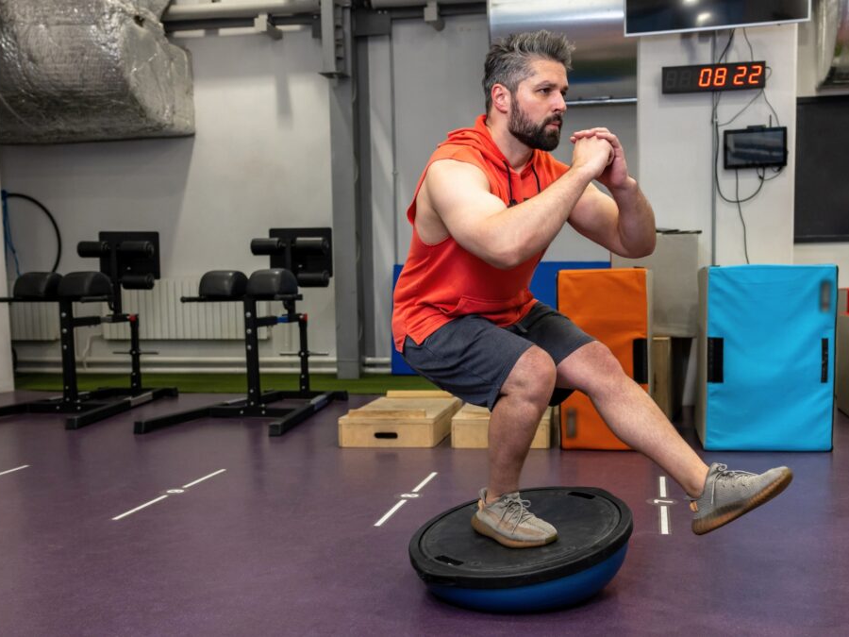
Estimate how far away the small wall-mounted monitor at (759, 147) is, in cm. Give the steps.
Opposite edges: (722, 147), (787, 147)
Physical size ≈ 40.1 cm
Size in pixels = 787 - 722 = 65 px
Focal length ≈ 750 px
Depth = focal length × physical size / size in pixels = 750 × 40.1 / 65 = 462.7 cm
